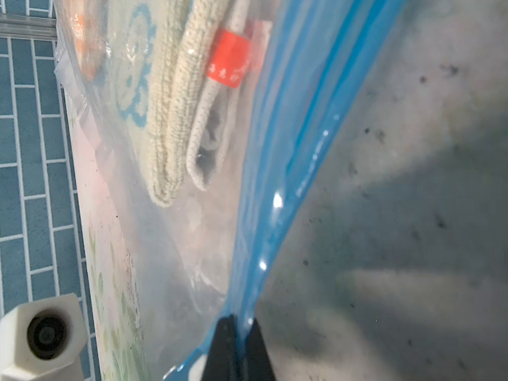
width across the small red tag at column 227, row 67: 0.5 inches
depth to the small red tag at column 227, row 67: 4.5 inches
